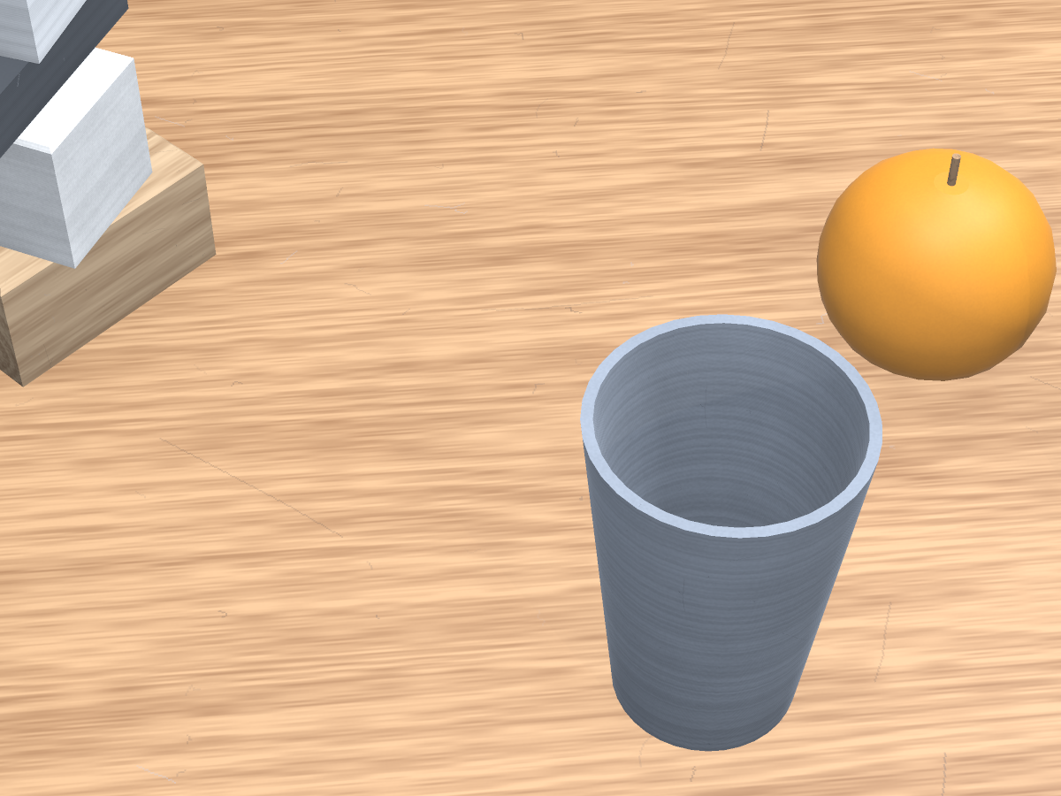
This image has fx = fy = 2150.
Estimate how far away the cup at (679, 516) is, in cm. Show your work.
Actual span ≈ 6.5 cm
Endpoints: (588, 484), (837, 573)
Span in pixels = √((837 - 588)² + (573 - 484)²) = 264 px
Distance from the camera = focal length × actual span / span in pixels = 2150 × 6.5 / 264 = 52.9 cm
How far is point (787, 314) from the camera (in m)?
0.672
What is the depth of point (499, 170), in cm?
71.8
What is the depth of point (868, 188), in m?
0.625
